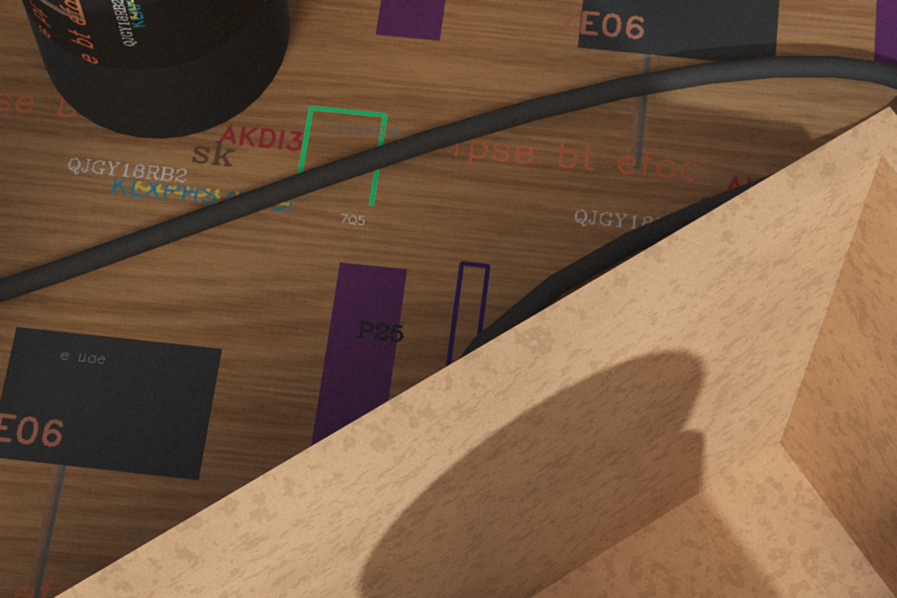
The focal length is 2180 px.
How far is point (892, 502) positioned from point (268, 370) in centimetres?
17.9

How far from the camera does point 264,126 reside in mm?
650

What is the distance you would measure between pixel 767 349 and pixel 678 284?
8.2 cm

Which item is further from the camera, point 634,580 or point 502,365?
point 634,580

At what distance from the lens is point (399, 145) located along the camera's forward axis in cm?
64.0

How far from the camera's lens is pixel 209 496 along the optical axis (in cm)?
60.2

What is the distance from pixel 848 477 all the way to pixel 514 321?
0.106 metres

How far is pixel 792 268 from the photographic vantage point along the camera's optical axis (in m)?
0.481

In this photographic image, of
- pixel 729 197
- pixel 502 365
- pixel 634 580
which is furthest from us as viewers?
pixel 729 197

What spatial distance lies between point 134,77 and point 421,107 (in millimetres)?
88

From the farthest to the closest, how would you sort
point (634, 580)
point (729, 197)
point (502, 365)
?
point (729, 197), point (634, 580), point (502, 365)

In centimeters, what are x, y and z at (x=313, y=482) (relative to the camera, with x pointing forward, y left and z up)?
(42.3, 2.6, -3.5)

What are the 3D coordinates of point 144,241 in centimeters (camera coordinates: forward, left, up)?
(62.8, 8.7, 1.7)

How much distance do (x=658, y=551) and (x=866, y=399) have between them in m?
0.088

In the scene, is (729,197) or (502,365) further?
(729,197)

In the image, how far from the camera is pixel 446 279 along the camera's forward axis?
0.629 meters

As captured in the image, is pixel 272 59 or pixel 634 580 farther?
pixel 272 59

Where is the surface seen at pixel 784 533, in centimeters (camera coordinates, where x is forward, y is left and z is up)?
(59.2, -9.1, -6.4)

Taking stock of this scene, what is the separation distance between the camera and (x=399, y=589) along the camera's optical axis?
51.0 cm

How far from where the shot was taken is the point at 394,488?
44.8 centimetres

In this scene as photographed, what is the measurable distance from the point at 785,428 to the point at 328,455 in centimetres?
20.3

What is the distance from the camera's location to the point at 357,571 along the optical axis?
48.0 cm

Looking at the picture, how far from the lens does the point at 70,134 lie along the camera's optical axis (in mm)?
650
